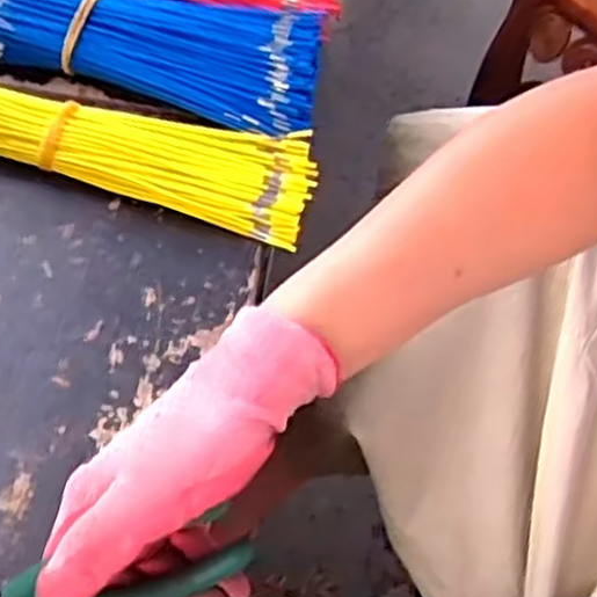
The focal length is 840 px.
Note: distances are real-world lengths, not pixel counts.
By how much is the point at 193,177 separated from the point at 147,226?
0.129ft

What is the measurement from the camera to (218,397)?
0.318 meters

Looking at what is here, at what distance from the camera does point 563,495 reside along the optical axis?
50.2 cm

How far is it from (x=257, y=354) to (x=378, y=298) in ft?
0.195

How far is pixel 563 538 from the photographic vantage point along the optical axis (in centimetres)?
49.6

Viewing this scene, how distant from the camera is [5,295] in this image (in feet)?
1.518

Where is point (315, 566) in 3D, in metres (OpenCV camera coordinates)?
(0.020, 0.308, 0.955)

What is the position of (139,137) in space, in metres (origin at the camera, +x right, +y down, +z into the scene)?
(-0.096, -0.097, 0.507)

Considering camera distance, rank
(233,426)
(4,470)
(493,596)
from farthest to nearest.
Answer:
(493,596) → (4,470) → (233,426)

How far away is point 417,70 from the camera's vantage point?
4.602 feet

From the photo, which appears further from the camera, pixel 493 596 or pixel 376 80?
pixel 376 80

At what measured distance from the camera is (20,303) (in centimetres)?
46.1

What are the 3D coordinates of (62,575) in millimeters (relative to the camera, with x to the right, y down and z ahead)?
(-88, 103, 302)

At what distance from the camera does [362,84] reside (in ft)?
4.471

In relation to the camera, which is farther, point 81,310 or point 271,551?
point 271,551

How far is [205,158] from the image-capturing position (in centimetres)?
50.4

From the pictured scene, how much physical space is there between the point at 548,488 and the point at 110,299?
27.9 cm

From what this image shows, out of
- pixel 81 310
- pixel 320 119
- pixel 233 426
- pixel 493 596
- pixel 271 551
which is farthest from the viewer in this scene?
pixel 320 119

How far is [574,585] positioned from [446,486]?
90mm

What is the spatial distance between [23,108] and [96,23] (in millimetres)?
78

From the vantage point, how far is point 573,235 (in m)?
0.372

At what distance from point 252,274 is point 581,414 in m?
0.213
